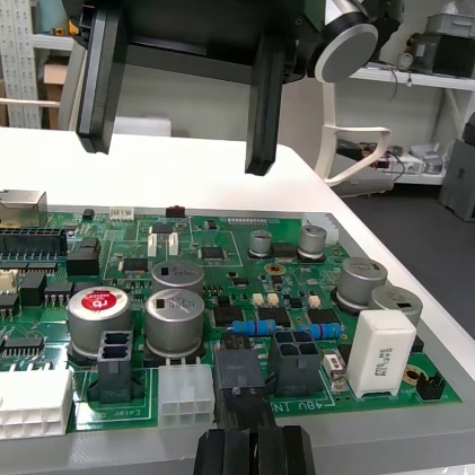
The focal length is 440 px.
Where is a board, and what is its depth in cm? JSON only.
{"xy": [117, 240], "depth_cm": 20.6}
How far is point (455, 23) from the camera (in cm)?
299.3
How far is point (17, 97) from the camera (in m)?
2.432
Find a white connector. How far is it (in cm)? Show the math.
Location: (181, 396)
Opposite edges: (185, 366), (187, 426)
Span in the image = √((187 − 185)² + (426 − 366)²) = 60 px
Actual span ≈ 1.5 cm
Depth = focal length × actual span / span in the image = 440 × 1.5 / 60 = 11.0 cm
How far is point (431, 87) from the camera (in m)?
3.519
